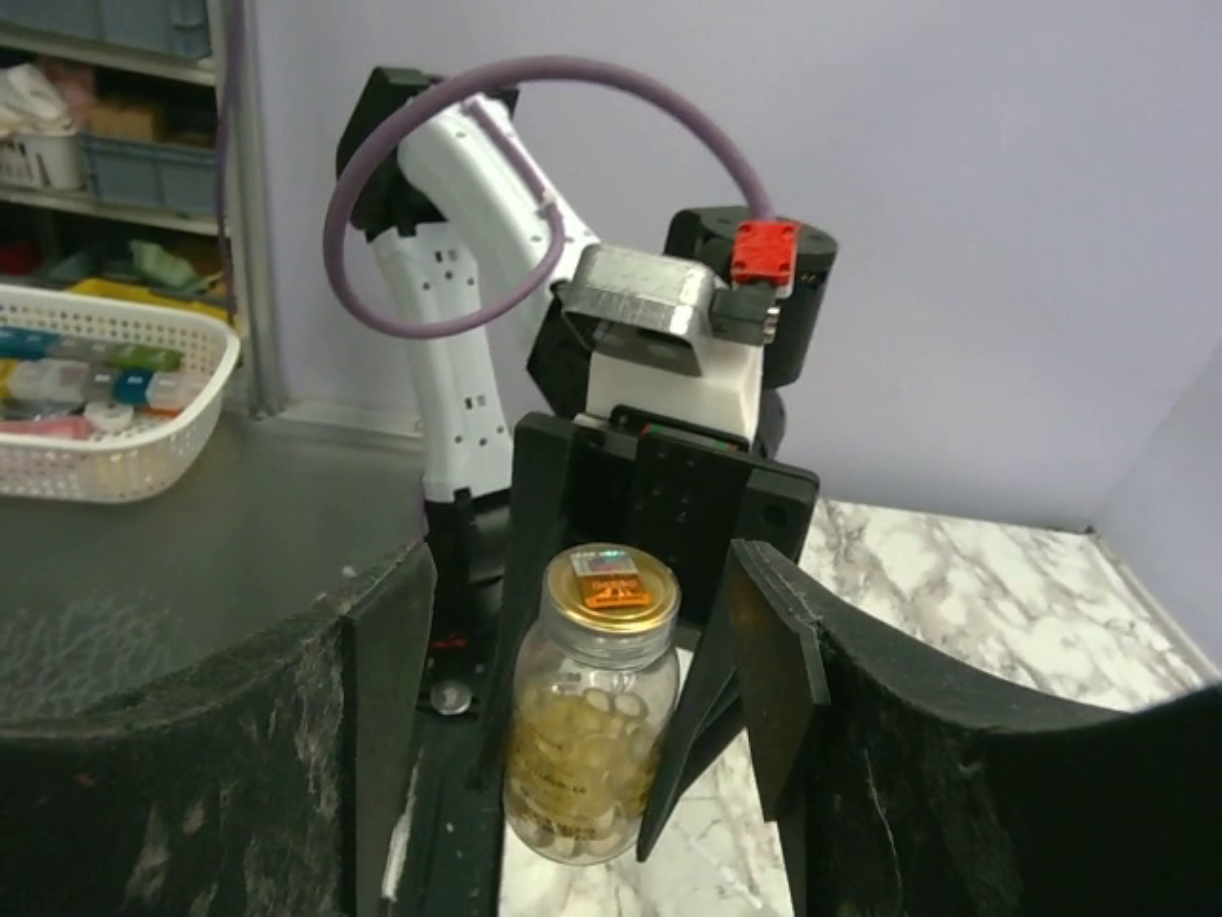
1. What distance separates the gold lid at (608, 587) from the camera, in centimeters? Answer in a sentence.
The estimated depth of the gold lid at (608, 587) from the camera is 21 cm.
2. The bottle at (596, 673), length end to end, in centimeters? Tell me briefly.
The length of the bottle at (596, 673) is about 10 cm.
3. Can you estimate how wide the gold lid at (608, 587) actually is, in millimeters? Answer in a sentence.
The real-world width of the gold lid at (608, 587) is close to 37 mm.
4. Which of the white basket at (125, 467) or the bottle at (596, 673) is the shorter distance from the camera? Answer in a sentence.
Of the white basket at (125, 467) and the bottle at (596, 673), the lower depth value goes to the bottle.
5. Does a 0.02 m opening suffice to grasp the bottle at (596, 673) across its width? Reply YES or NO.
NO
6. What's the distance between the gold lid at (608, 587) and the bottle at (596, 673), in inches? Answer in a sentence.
As the crow flies, the gold lid at (608, 587) to the bottle at (596, 673) is 1 in.
